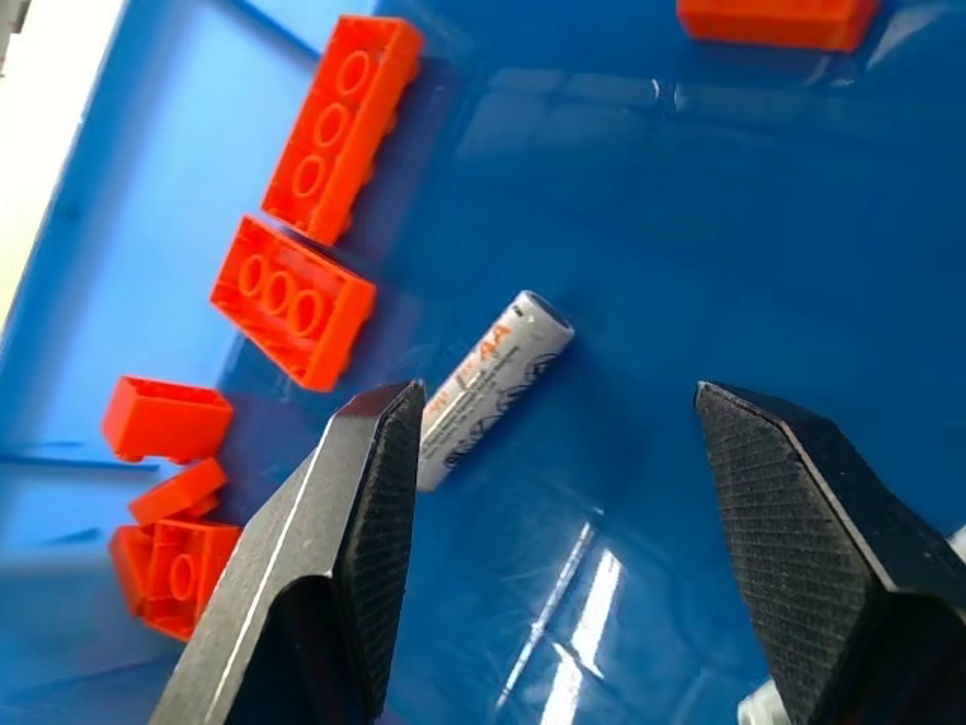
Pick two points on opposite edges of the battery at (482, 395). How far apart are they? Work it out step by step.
Real size ~ 1.5 cm
Edges: (454, 370), (503, 415)
Size in pixels = sqrt((503 - 454)**2 + (415 - 370)**2) = 67 px
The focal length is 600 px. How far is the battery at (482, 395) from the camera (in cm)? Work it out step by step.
Distance = focal length * real size / size in pixels = 600 * 1.5 / 67 = 13.4 cm
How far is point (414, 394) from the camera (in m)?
0.106
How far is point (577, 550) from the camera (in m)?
0.122
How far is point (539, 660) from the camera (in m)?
0.122
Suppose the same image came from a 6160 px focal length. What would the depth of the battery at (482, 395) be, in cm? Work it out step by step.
Distance = focal length * real size / size in pixels = 6160 * 1.5 / 67 = 137.9 cm
